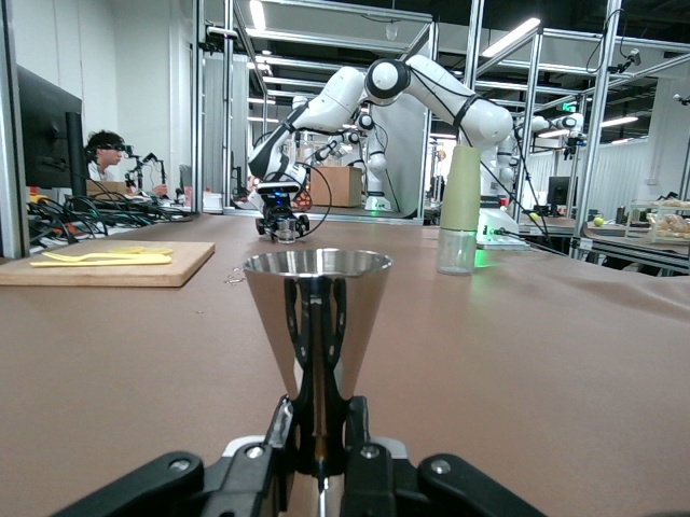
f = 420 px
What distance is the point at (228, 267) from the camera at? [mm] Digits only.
717
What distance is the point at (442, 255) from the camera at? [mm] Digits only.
796
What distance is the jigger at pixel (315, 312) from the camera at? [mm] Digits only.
115
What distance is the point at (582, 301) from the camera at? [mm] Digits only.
624
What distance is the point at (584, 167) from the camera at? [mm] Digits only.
1938
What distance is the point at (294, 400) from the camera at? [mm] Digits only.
131
